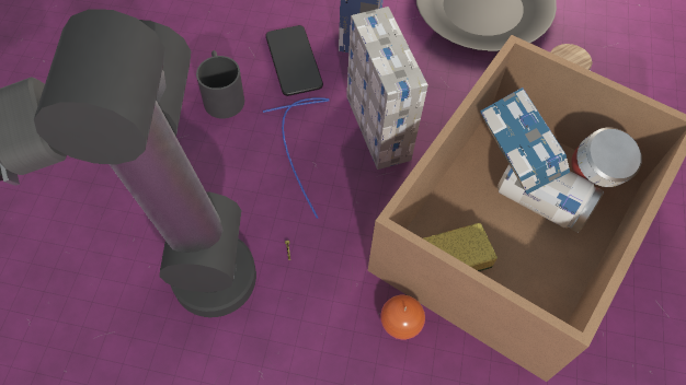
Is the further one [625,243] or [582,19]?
[582,19]

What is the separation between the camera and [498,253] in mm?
1053

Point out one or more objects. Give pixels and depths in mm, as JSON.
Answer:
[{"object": "phone", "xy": [294, 60], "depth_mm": 1232}, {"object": "can", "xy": [609, 156], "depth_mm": 990}]

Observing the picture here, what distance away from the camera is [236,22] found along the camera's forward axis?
1.288 m

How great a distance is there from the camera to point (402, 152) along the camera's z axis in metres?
1.104

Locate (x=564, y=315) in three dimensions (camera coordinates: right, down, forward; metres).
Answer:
(0.329, 0.183, 1.006)

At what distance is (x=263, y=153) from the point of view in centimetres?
113.7

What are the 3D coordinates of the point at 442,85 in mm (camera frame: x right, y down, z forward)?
(180, -195, 1221)

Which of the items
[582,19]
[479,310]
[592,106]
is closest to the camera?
[479,310]

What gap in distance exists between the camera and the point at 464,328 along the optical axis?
986mm

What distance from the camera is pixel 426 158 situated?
0.939m

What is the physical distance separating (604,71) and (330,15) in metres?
0.522

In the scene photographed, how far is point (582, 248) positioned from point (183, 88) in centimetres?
67.4

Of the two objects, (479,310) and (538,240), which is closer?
(479,310)

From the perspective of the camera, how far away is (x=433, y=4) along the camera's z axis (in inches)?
51.48

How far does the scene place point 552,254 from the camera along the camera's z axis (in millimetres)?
1055

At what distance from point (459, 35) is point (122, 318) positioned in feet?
2.605

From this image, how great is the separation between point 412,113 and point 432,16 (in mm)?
354
